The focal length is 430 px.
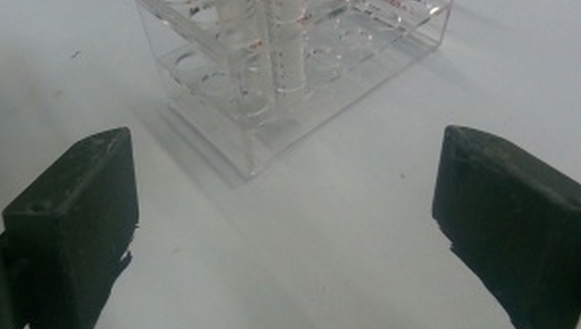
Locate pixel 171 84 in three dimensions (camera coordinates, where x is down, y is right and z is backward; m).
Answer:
(-0.050, -0.074, -0.261)

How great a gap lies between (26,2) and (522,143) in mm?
376

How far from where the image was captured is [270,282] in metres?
0.182

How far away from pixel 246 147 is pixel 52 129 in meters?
0.128

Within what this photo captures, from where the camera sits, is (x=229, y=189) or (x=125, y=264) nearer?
(x=125, y=264)

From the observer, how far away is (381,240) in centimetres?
19.3

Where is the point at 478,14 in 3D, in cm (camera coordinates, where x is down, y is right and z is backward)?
(-10.1, 12.6, -29.8)

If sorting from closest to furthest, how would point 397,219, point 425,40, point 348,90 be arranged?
point 397,219 < point 348,90 < point 425,40

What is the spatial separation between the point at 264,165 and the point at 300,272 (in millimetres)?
61

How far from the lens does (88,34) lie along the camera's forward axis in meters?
0.306

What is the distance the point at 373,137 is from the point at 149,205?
12.0 centimetres

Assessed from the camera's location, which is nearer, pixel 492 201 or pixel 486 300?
pixel 492 201

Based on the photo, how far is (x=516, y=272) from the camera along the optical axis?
0.075 metres

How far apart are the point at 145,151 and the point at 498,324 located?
0.597 feet

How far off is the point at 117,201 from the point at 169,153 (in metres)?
0.146

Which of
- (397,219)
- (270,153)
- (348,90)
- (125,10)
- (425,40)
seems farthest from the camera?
(125,10)

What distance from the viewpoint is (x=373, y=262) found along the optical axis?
7.33 inches

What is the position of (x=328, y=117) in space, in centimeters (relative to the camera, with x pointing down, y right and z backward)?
(-2.6, 2.0, -24.1)

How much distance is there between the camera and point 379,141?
0.230m

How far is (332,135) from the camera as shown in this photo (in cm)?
23.4

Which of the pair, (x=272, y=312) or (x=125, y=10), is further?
(x=125, y=10)

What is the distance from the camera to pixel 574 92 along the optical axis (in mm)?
248

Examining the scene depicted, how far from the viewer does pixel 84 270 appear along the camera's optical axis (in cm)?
7.3
